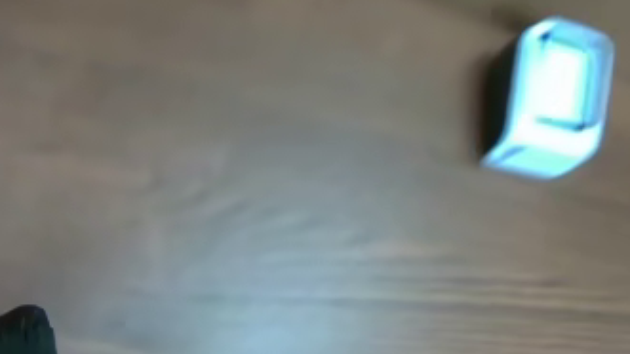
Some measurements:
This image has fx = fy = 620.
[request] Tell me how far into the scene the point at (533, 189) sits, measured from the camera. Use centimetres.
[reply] Roughly 58.3 cm from the viewpoint.
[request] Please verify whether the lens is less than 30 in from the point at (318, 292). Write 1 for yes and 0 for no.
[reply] 1
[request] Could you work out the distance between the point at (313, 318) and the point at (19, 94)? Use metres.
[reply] The distance is about 0.275 m.
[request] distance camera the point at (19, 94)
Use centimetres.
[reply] The camera is 47.1 cm from the point at (19, 94).
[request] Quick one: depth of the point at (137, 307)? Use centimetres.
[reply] Around 45.3 cm.
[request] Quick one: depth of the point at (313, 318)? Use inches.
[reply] That's 19.1 in.
